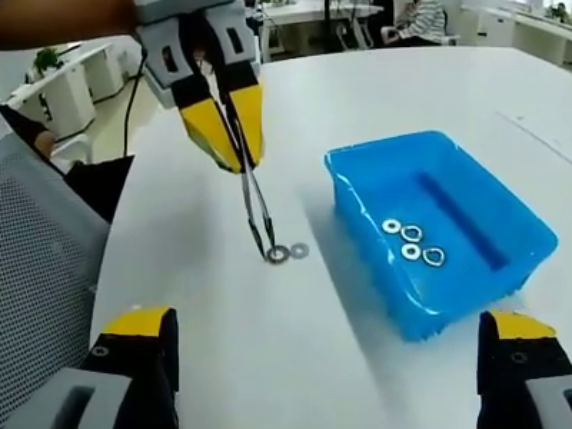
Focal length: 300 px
Distance of the washer at pixel (276, 253) relative to point (155, 260) (centimeters)? No need to be exact. Answer in a sentence.
The Euclidean distance from point (155, 260) to the washer at pixel (276, 253) measures 11 centimeters.
How far away from the viewer does the washer at pixel (276, 253) sit (centimeters)? No need to be exact. Answer in a sentence.
From the lens, the washer at pixel (276, 253) is about 25 centimeters away.
What is the direct line distance between point (186, 265) and point (155, 70) (centimeters)? No need to be exact. Answer in a sentence.
The 3D distance between point (186, 265) and point (155, 70) comes to 16 centimeters.
What's the range from the camera to point (303, 312) (centimeters)? No need to be exact. Answer in a sentence.
Measured from the camera, point (303, 312) is 21 centimeters away.
